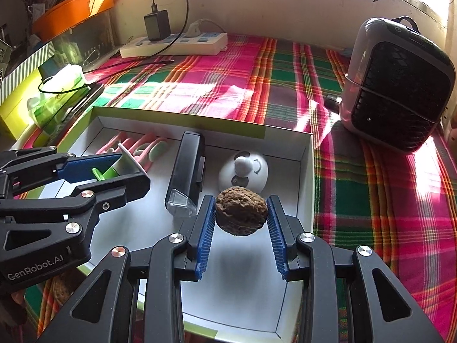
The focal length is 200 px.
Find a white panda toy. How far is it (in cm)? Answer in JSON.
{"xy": [246, 168], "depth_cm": 13.8}
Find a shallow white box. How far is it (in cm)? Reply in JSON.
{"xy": [241, 301], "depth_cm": 9.8}
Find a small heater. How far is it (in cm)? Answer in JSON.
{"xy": [399, 82], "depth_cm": 12.2}
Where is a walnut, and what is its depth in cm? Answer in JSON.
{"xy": [241, 210], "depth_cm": 10.1}
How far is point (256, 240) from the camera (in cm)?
12.6
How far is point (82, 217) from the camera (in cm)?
6.8
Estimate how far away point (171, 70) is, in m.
0.289
